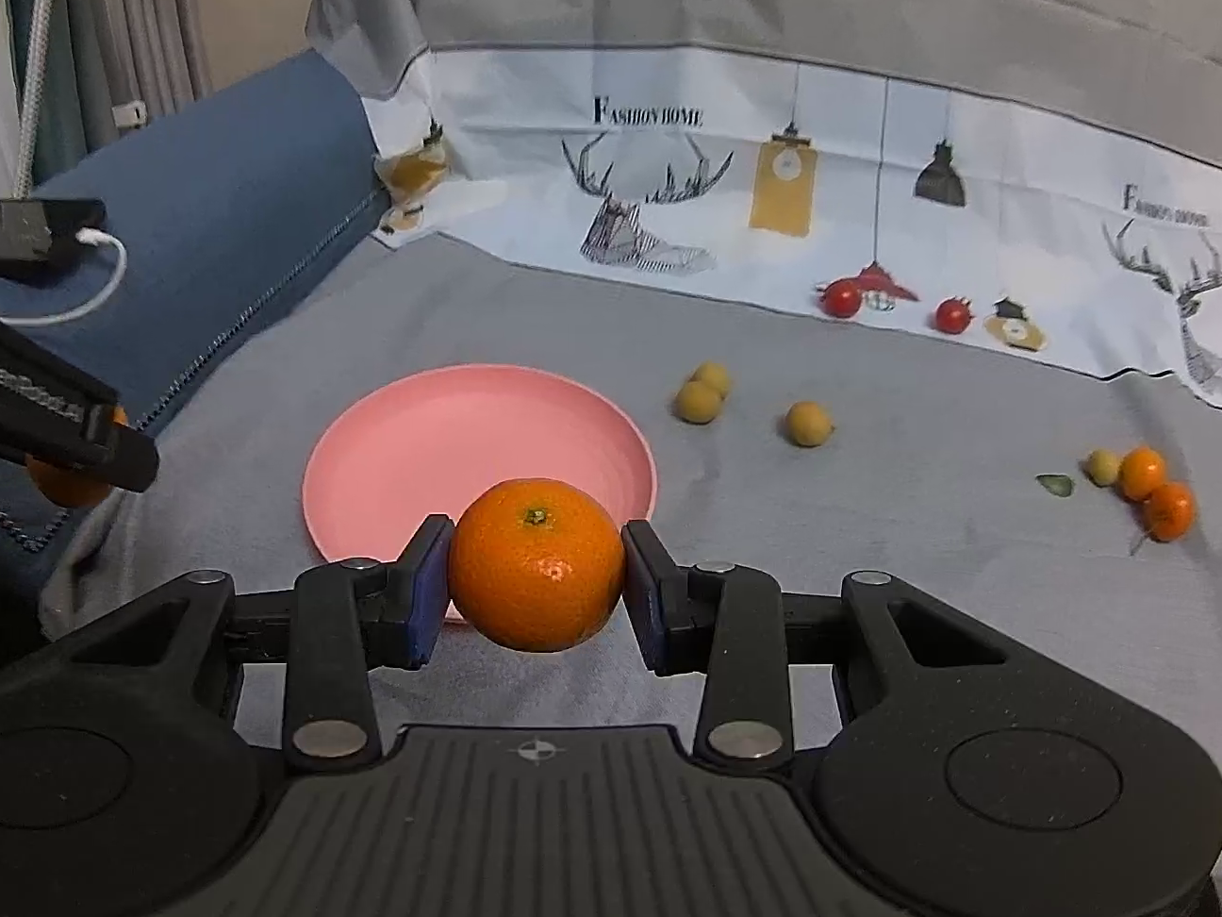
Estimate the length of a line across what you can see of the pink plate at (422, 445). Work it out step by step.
True size ≈ 20.1 cm
Opposite edges: (303, 482), (638, 429)
Apparent size = √((638 - 303)² + (482 - 429)²) = 339 px
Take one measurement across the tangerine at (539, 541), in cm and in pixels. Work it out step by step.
True size ≈ 3.3 cm
Opposite edges: (524, 650), (548, 479)
Apparent size = √((548 - 524)² + (650 - 479)²) = 173 px
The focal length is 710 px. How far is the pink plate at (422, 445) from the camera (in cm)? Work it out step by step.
Depth = focal length · true size / apparent size = 710 · 20.1 / 339 = 42.1 cm
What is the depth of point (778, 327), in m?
0.549
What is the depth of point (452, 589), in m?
0.127
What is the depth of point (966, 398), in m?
0.466
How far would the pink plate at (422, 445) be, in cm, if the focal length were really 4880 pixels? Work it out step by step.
Depth = focal length · true size / apparent size = 4880 · 20.1 / 339 = 289.3 cm
